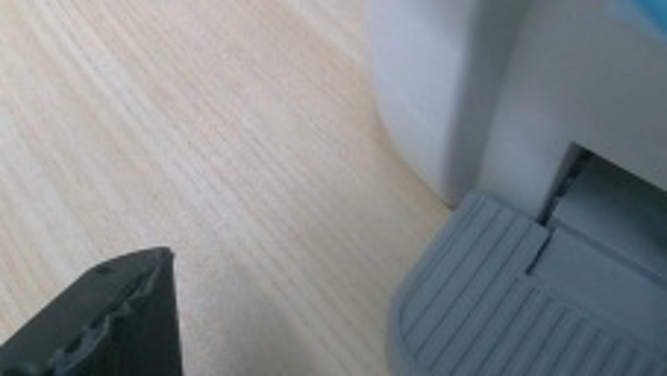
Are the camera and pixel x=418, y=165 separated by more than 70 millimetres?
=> yep
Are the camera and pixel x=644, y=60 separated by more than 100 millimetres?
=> nope
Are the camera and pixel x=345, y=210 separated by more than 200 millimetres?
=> nope
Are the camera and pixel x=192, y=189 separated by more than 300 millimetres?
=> nope
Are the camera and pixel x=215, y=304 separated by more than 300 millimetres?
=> nope
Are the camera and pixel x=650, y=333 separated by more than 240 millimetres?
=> nope
